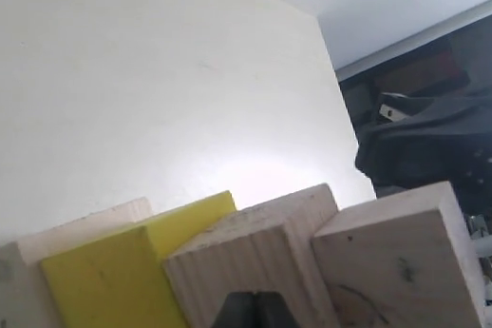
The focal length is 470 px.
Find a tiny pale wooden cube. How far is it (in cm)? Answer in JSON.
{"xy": [258, 249], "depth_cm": 14.4}
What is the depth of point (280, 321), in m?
0.098
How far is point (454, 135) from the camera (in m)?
0.260
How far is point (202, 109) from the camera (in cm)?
48.1
